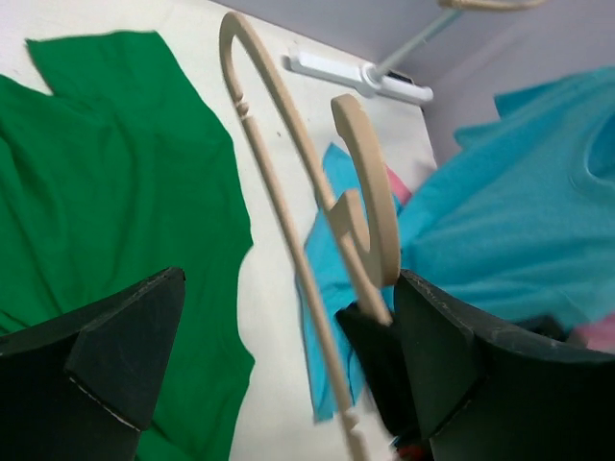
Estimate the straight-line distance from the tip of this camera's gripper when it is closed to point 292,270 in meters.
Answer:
0.365

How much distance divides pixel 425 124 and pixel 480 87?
130 mm

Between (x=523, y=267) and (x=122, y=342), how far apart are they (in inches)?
16.07

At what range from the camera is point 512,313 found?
1.187 ft

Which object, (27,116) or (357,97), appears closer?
(27,116)

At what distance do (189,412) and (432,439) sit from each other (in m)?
0.339

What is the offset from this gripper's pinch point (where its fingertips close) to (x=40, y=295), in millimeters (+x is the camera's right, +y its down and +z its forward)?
(-230, 39, 189)

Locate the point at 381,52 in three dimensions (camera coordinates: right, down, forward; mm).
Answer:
(163, -362, 746)

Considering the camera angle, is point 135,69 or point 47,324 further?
point 135,69

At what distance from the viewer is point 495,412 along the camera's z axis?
7.0 cm

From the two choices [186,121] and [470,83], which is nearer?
[186,121]

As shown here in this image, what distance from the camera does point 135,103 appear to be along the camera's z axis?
454 mm

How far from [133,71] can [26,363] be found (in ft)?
1.591

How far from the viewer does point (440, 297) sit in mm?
110

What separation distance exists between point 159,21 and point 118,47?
86mm

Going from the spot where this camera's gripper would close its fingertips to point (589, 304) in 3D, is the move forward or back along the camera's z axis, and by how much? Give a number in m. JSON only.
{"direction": "forward", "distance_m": 0.165}

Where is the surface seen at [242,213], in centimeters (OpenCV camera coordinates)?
(-7.4, -2.6, 48.6)

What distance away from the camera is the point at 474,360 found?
0.079m

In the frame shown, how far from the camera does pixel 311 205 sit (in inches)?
22.32

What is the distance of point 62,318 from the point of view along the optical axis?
95mm

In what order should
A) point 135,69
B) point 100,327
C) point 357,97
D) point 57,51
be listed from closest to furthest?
point 100,327, point 57,51, point 135,69, point 357,97

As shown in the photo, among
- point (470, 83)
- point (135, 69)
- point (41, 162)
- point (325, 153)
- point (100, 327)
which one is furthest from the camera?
point (470, 83)

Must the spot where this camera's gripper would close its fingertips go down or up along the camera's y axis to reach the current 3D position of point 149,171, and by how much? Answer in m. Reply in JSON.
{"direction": "up", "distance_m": 0.089}

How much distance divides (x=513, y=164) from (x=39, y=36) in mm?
614

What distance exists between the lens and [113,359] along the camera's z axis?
9.6cm

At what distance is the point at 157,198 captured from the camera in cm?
42.8

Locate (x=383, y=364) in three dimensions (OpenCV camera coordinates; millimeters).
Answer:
(50, 78, 226)
